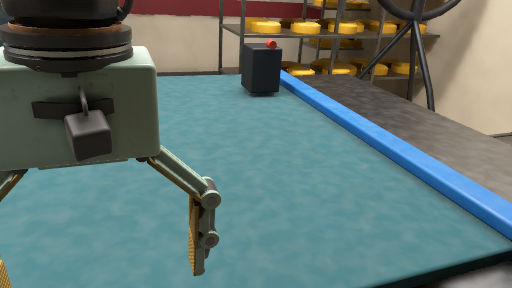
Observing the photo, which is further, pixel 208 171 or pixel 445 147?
pixel 445 147

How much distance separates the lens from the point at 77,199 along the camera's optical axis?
2.857 feet

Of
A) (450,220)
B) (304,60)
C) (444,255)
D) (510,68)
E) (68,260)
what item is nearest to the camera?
(68,260)

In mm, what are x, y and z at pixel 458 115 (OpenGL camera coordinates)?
(1945, 274, -3481)

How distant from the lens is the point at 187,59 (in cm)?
520.5

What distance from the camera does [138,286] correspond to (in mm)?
641

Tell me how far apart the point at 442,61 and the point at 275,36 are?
6.007ft

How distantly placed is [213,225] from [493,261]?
715 mm

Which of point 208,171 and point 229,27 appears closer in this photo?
point 208,171

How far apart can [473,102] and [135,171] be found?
3.31 meters

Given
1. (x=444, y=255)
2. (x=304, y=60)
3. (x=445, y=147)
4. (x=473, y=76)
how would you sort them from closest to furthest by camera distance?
(x=444, y=255) < (x=445, y=147) < (x=473, y=76) < (x=304, y=60)

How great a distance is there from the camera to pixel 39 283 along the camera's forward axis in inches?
24.96

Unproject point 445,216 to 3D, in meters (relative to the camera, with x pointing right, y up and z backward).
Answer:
(0.469, -0.179, -0.897)

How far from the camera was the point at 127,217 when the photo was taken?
81.9 cm

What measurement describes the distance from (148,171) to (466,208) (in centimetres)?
84.3

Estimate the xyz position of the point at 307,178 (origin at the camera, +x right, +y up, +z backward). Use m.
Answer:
(0.146, -0.098, -1.031)

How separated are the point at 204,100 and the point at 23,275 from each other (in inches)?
42.57

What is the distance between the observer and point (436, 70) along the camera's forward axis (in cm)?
367.5

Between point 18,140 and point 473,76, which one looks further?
point 473,76

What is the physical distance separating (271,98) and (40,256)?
120.6 cm

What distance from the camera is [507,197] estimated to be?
42.63 inches

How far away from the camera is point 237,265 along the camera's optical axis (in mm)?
702

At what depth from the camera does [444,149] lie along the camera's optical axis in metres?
1.39
